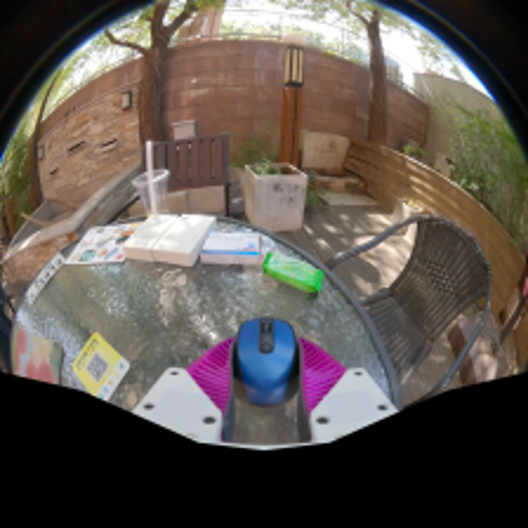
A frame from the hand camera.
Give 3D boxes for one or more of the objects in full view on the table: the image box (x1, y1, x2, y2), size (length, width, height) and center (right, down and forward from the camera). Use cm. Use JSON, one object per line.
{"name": "green plastic packet", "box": [262, 252, 323, 292], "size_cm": [9.2, 3.7, 1.9], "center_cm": [4.2, 1.6, 30.2]}

